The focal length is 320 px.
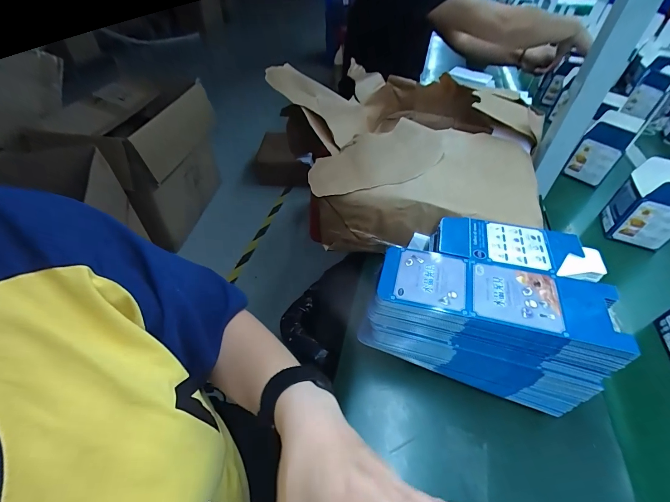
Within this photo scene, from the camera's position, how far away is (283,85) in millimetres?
758

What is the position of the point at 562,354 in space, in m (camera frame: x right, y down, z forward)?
(0.224, 0.101, 0.313)

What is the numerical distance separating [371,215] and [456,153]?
20.0 centimetres

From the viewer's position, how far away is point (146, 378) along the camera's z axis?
0.206 meters

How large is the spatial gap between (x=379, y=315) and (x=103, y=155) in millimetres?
1175

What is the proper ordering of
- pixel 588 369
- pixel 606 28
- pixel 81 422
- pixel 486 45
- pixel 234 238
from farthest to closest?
pixel 234 238 > pixel 486 45 > pixel 606 28 > pixel 588 369 > pixel 81 422

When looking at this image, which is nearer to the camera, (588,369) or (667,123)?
(588,369)

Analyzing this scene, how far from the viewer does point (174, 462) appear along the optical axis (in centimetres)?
20.3

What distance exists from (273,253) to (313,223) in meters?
0.266

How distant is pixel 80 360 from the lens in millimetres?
176

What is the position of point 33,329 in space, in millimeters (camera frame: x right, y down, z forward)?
(-155, 40, 164)

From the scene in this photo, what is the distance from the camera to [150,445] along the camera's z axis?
0.642 feet

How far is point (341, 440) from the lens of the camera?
0.205m

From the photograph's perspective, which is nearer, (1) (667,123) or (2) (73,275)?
(2) (73,275)

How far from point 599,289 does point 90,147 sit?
54.01 inches

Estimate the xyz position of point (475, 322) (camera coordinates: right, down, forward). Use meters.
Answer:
(0.142, 0.073, 0.322)

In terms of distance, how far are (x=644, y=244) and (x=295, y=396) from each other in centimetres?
65.0

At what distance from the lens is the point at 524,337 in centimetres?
31.2

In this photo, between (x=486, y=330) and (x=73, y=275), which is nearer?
(x=73, y=275)

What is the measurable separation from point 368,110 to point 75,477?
0.814m

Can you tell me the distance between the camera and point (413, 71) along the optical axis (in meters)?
1.073

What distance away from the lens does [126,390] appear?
193 mm

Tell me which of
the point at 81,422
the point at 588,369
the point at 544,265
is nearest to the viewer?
the point at 81,422
